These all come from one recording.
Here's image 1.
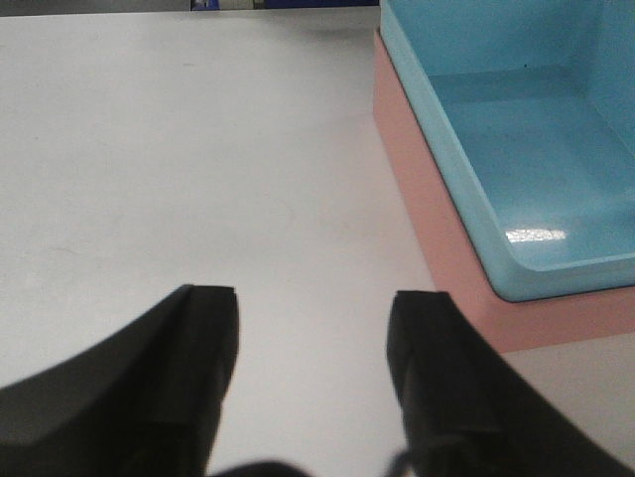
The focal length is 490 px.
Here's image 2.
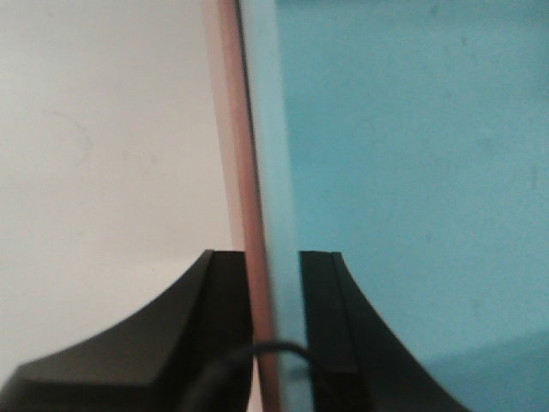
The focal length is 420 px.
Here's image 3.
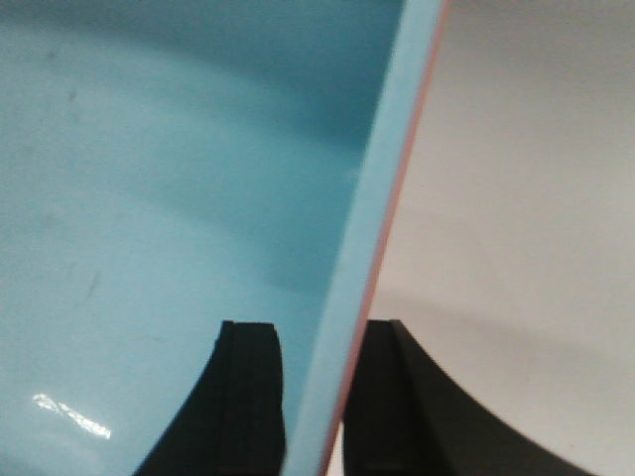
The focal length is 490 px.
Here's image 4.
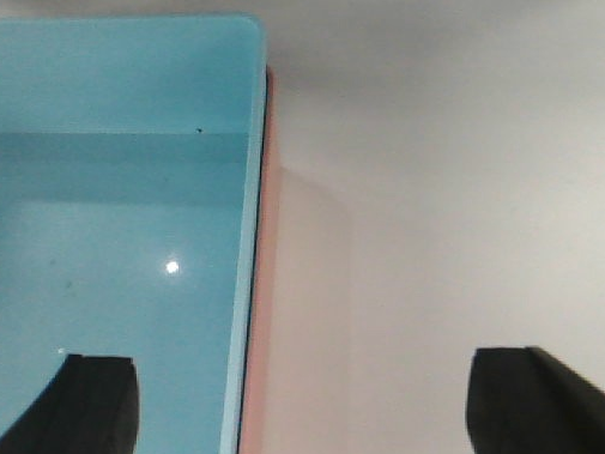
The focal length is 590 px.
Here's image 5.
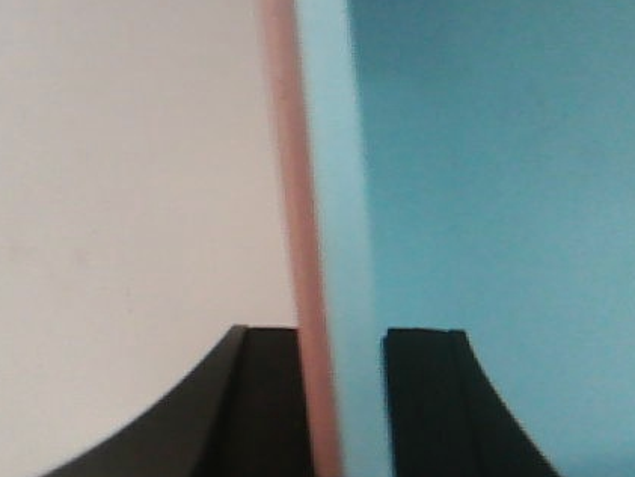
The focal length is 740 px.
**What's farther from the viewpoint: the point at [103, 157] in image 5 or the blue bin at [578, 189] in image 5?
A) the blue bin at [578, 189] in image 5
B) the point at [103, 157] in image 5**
B

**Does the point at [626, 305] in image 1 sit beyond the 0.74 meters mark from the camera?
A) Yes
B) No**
B

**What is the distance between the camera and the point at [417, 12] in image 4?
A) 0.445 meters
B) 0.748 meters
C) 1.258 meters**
A

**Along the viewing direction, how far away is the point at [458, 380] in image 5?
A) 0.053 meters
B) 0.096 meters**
B

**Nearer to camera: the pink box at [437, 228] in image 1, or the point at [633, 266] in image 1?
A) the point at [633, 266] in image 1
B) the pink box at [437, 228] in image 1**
A

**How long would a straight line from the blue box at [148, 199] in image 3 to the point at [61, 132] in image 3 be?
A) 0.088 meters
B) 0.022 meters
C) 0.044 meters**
C

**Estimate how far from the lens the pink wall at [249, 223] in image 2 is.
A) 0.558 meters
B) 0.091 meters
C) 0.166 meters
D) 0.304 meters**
B

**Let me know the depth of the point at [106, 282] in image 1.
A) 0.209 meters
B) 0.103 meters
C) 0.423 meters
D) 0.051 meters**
C

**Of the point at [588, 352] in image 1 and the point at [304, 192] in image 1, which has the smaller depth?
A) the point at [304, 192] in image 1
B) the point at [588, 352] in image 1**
B

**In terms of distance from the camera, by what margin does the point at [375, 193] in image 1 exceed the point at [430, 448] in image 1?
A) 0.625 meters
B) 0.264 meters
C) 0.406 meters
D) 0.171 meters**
C

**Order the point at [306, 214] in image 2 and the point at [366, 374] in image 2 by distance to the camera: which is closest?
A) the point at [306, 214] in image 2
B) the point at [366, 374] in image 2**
B

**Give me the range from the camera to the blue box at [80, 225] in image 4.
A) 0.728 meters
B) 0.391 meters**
B

